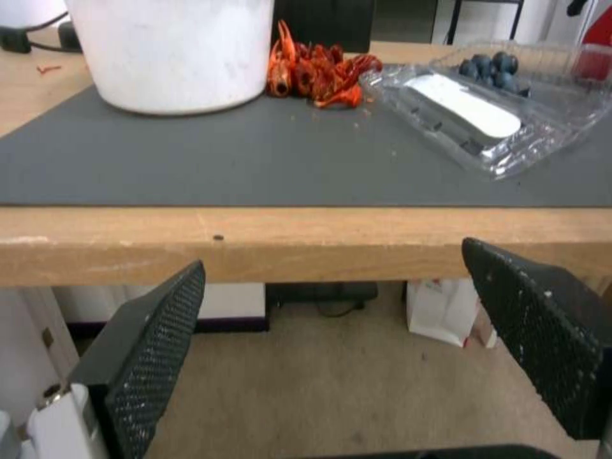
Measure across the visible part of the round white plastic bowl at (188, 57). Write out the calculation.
True size ≈ 18.0 cm
Edges: (85, 57), (268, 57)
Size in pixels = 268 − 85 = 183 px
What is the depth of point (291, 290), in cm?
121.0
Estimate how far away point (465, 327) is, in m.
1.096
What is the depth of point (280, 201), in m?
0.205
